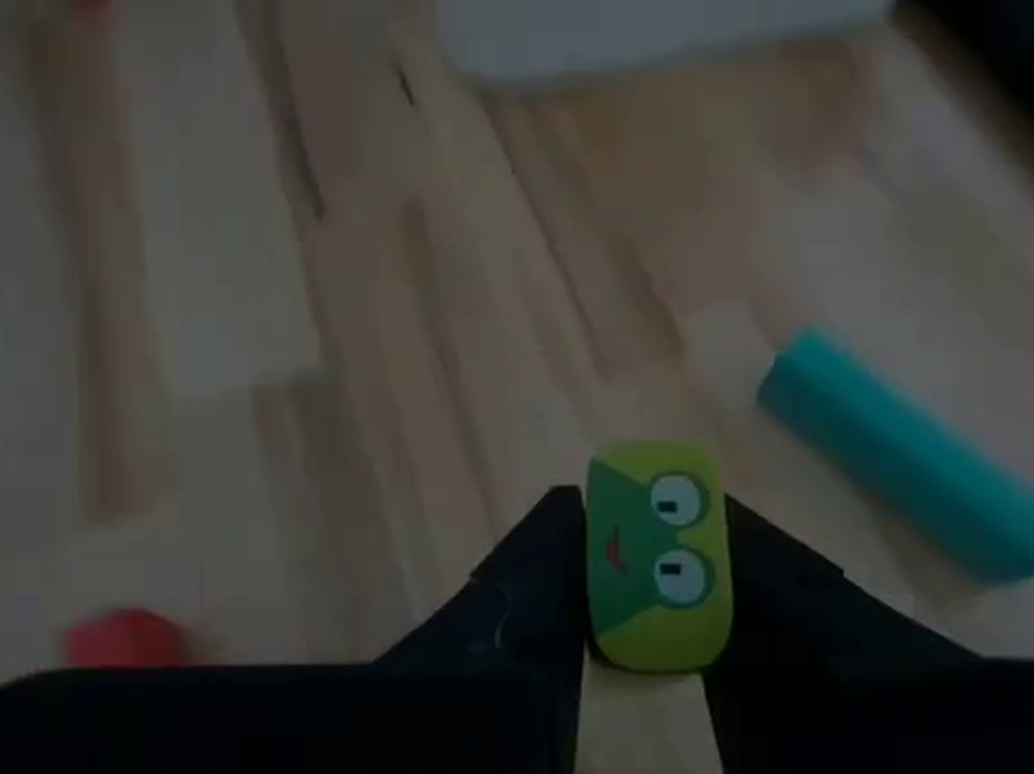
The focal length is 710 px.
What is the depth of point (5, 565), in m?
0.165
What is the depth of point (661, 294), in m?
0.208
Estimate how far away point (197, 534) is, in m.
0.170
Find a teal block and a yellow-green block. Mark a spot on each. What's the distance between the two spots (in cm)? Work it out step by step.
Teal block: pixel (914, 458), depth ≈ 16.4 cm
Yellow-green block: pixel (656, 525), depth ≈ 7.8 cm
Offset in the image plane ≈ 7.0 cm
Depth offset = 16.4 - 7.8 = 8.6 cm
Total distance = √(offset in the image plane² + depth offset²) = √(7.0² + 8.6²) = 11.1 cm
